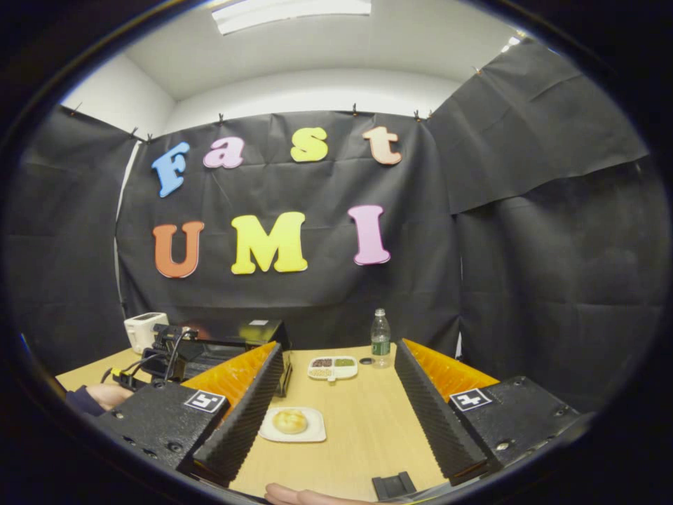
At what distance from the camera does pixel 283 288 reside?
970 millimetres

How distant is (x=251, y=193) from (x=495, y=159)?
1138 mm

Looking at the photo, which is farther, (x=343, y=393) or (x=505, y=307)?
(x=505, y=307)

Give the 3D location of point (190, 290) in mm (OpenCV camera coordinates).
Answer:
(-701, 200, 901)

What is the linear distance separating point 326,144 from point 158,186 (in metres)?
0.986

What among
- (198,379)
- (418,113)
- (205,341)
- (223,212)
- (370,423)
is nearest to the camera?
(198,379)

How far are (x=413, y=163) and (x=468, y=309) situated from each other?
0.904 m

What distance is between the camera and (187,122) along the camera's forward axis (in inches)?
41.25

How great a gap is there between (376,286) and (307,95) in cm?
153.2

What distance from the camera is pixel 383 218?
3.413 ft

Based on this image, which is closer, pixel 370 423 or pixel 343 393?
pixel 370 423

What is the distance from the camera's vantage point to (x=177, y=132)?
93.1 cm

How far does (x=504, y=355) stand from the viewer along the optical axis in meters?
0.617

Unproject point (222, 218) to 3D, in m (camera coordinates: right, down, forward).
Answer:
(-0.546, -0.187, 0.972)

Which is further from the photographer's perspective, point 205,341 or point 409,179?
point 409,179

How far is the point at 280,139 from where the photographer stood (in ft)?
3.541

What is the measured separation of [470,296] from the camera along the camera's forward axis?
0.903 meters

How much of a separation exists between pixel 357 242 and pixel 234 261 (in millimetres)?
574

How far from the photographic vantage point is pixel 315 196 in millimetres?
1057

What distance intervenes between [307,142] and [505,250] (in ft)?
3.700

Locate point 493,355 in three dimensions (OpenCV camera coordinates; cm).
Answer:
(66.4, 49.1, 67.7)

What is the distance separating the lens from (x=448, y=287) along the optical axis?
0.995 metres

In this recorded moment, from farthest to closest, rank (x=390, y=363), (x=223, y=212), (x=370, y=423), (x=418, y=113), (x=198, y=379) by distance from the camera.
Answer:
(x=418, y=113) > (x=223, y=212) > (x=390, y=363) > (x=370, y=423) > (x=198, y=379)
